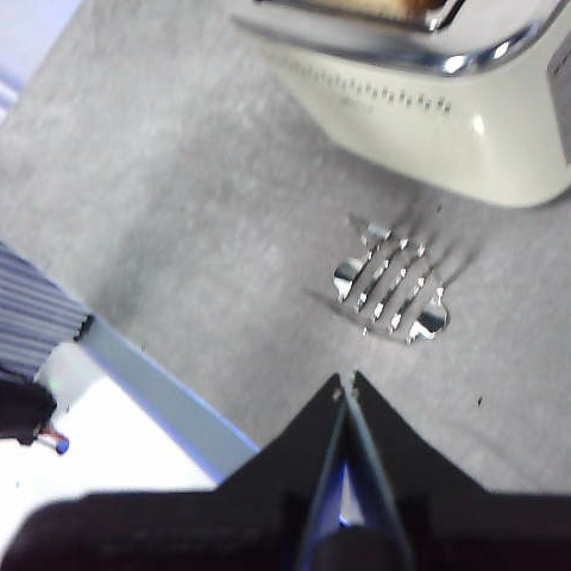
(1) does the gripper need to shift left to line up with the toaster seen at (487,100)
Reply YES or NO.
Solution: NO.
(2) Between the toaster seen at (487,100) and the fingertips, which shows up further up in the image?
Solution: The toaster seen at (487,100).
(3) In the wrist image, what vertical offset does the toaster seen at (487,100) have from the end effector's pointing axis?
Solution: 5.9 centimeters up.
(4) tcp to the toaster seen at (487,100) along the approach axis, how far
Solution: ~19.9 centimeters.
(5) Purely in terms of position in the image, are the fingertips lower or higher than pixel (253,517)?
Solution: Higher.
